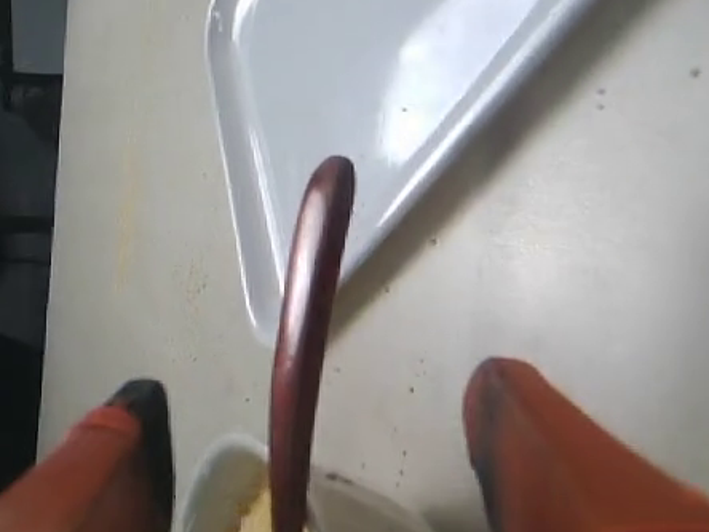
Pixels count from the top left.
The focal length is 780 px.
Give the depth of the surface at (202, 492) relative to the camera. 23.3cm
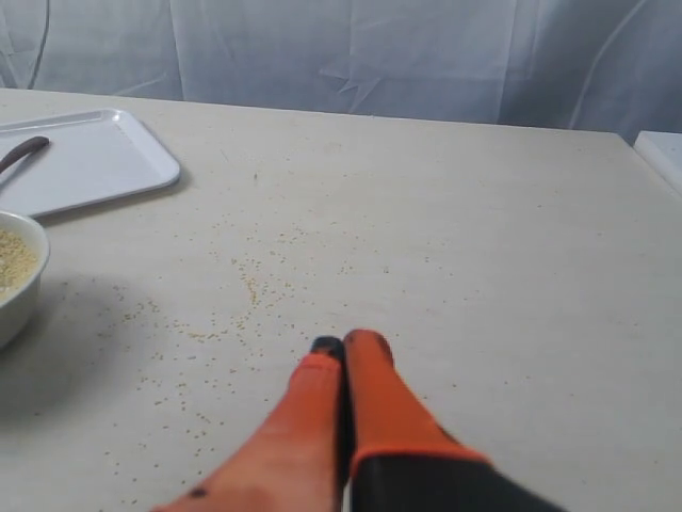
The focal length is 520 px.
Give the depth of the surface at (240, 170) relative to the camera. 54.3cm
